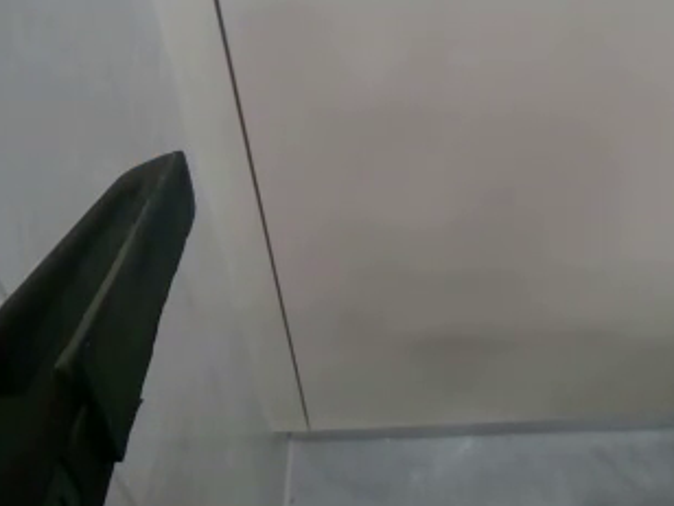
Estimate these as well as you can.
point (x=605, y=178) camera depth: 44.0 cm
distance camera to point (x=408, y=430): 74.4 cm
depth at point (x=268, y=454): 65.1 cm
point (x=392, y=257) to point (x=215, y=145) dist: 14.5 cm
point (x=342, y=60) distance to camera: 38.1 cm
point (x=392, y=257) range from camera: 49.4 cm
